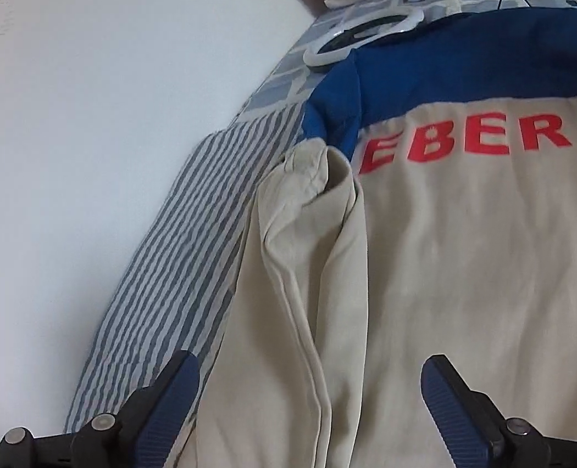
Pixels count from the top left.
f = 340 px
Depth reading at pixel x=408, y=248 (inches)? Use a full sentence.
Pixel x=408, y=248 sits 9.1 inches from the camera.
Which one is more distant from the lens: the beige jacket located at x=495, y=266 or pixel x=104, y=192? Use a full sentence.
Between the beige jacket located at x=495, y=266 and pixel x=104, y=192, the more distant from the lens is pixel x=104, y=192.
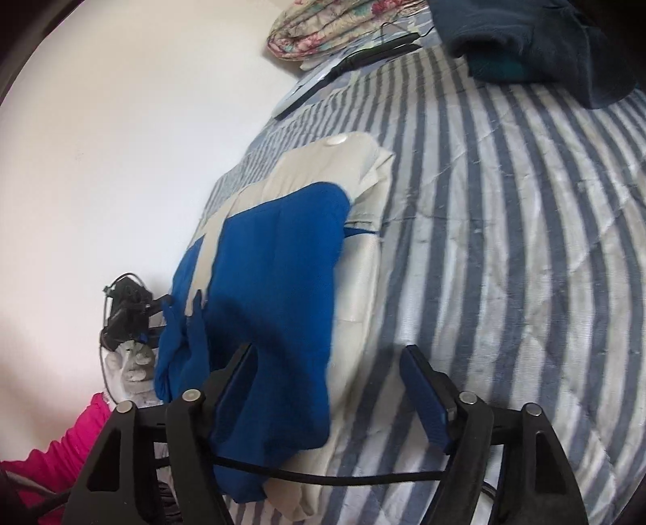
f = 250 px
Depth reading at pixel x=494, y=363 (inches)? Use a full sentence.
Pixel x=494, y=363 sits 2.9 inches from the camera.
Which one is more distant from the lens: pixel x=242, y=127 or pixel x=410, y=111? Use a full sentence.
Between pixel x=242, y=127 and pixel x=410, y=111, the more distant from the lens is pixel x=242, y=127.
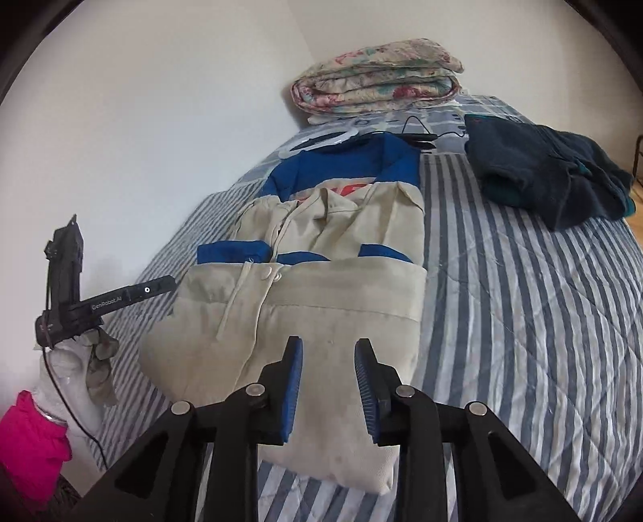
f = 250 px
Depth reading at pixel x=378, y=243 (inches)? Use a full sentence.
Pixel x=378, y=243 sits 10.9 inches from the camera.
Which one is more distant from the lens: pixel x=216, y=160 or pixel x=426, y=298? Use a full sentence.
Between pixel x=216, y=160 and pixel x=426, y=298, the more distant from the lens is pixel x=216, y=160.
